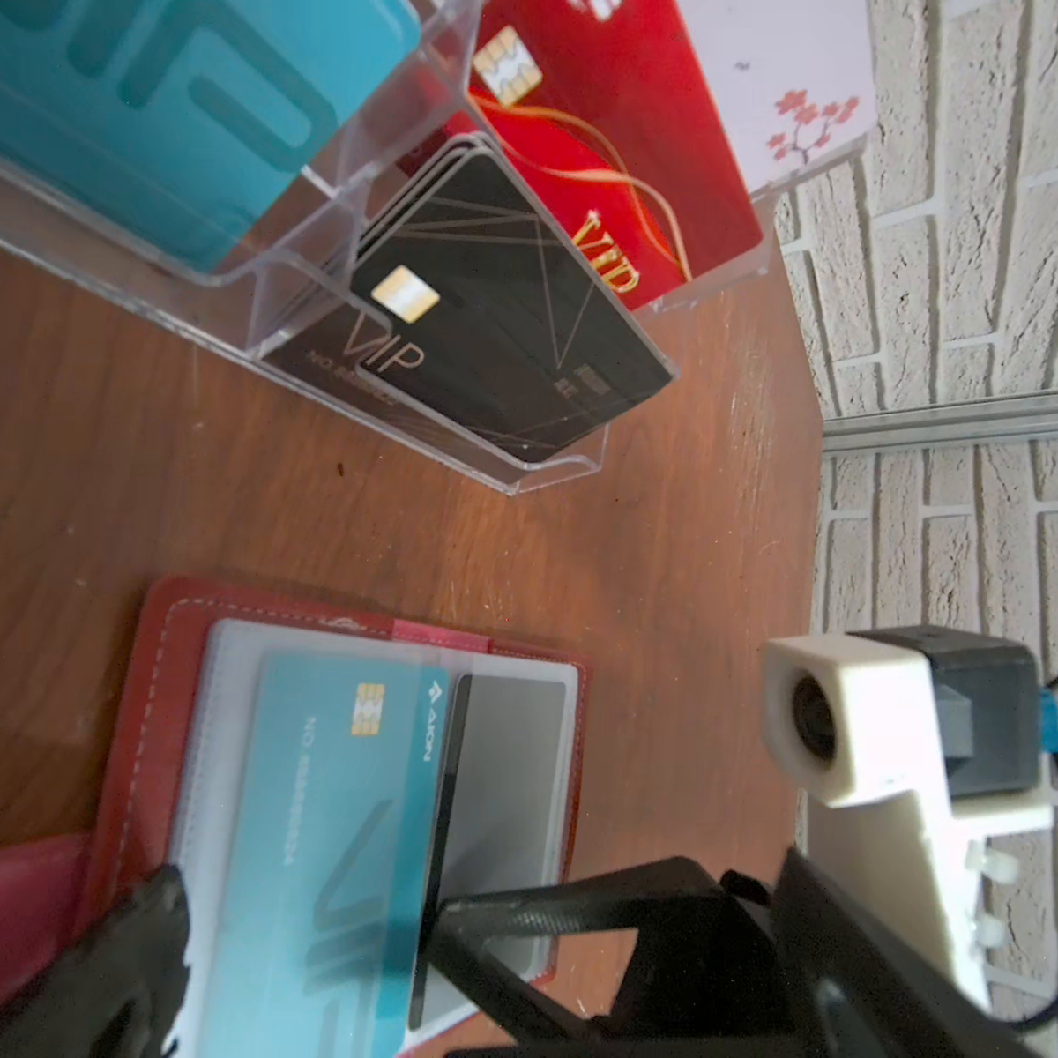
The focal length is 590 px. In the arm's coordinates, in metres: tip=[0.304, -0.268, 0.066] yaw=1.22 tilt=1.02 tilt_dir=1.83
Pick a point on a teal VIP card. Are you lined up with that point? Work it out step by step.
Teal VIP card: pixel (318, 927)
Where the gripper would land if lowered vertically: (304, 826)
Gap right in the image: about 0.004 m
Gap up in the image: about -0.021 m
Image right, in the arm's axes = (cos(yaw), sin(yaw)) = (cos(1.22), sin(1.22)) = (0.344, 0.939)
Image up, in the arm's axes = (-sin(yaw), cos(yaw)) = (-0.939, 0.344)
Move = gap right * image right + gap up * image up = 0.004 * (0.344, 0.939) + (-0.021) * (-0.939, 0.344) = (0.021, -0.003) m
Goal = tip + move = (0.304, -0.268) + (0.021, -0.003) = (0.325, -0.271) m
Length of the move = sqrt(0.021^2 + (-0.003)^2) = 0.021 m
Lined up (within 0.02 m)? 0.021 >= 0.02, so no
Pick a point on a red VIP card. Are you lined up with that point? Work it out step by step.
Red VIP card: pixel (600, 63)
Where the gripper would land if lowered vertically: (304, 826)
Gap right in the image: about 0.018 m
Gap up in the image: about 0.132 m
Image right, in the arm's axes = (cos(yaw), sin(yaw)) = (cos(1.22), sin(1.22)) = (0.344, 0.939)
Image up, in the arm's axes = (-sin(yaw), cos(yaw)) = (-0.939, 0.344)
Move = gap right * image right + gap up * image up = 0.018 * (0.344, 0.939) + 0.132 * (-0.939, 0.344) = (-0.118, 0.062) m
Goal = tip + move = (0.304, -0.268) + (-0.118, 0.062) = (0.186, -0.206) m
Length of the move = sqrt((-0.118)^2 + 0.062^2) = 0.133 m
Lined up (within 0.02 m)? 0.133 >= 0.02, so no
